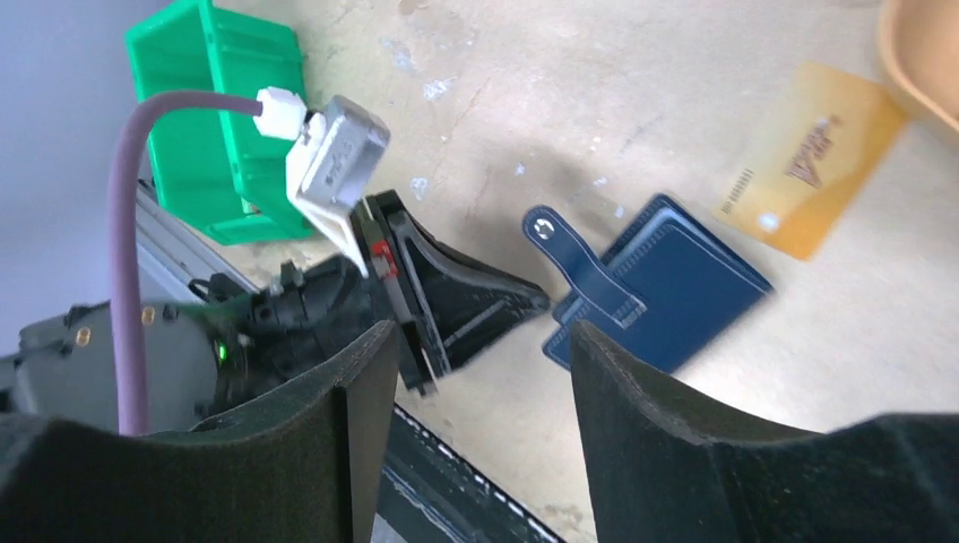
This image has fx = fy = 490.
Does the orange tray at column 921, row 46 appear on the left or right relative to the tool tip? That's right.
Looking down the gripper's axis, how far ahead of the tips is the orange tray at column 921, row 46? About 13.1 centimeters.
